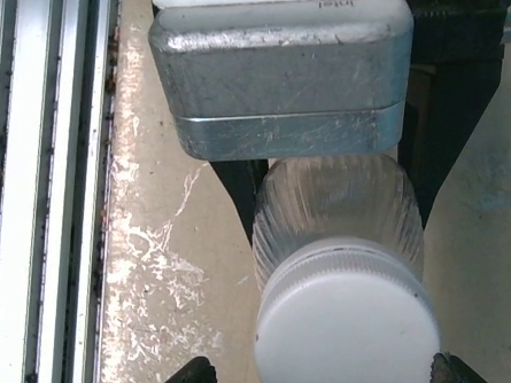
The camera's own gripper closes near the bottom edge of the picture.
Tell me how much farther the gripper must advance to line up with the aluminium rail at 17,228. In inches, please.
7.1 in ahead.

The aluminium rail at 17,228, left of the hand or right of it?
I'd say left.

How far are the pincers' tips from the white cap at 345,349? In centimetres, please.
Around 1.0 cm, I'd say.

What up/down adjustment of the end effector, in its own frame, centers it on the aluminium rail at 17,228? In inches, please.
The gripper should go 2.4 in down.

